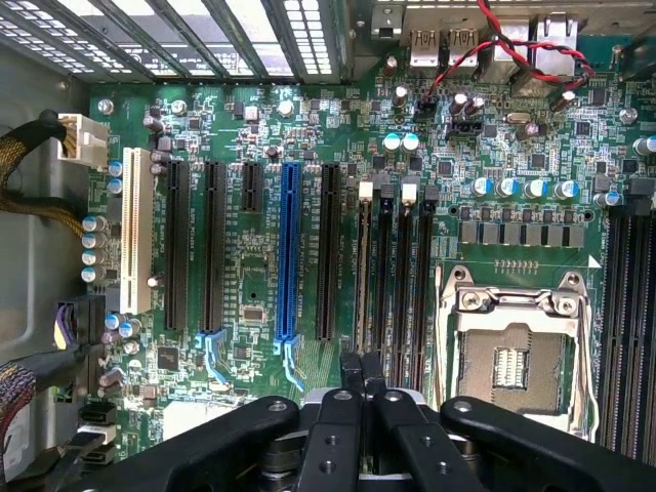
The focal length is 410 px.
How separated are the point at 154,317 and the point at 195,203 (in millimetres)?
67

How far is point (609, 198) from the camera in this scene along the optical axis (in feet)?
0.632

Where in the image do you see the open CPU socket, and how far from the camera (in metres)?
(511, 354), 0.204 metres

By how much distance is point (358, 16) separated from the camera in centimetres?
17.8

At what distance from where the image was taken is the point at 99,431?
8.67 inches

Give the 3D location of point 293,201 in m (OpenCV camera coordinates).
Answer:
(-0.017, -0.025, 0.204)

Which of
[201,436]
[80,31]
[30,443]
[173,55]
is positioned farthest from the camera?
[30,443]

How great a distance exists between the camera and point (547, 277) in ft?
0.666

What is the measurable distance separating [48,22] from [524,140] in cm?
21.7

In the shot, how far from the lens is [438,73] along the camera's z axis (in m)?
0.202

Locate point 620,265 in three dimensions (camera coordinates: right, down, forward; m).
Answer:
(0.146, 0.008, 0.198)

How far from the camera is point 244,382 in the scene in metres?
0.219

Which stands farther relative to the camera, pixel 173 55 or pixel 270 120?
pixel 270 120

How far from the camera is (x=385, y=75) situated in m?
0.206

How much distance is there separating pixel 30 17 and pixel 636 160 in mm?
275

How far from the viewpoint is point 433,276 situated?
8.16 inches

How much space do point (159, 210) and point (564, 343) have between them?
0.730 feet
